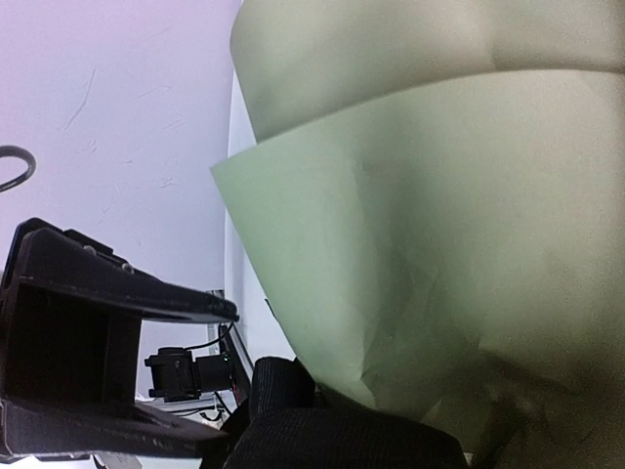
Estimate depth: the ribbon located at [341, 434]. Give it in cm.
5.4

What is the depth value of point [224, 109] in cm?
57.3

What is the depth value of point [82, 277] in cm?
9.3

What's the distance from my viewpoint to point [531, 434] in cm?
4.8

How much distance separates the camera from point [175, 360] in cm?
46.8

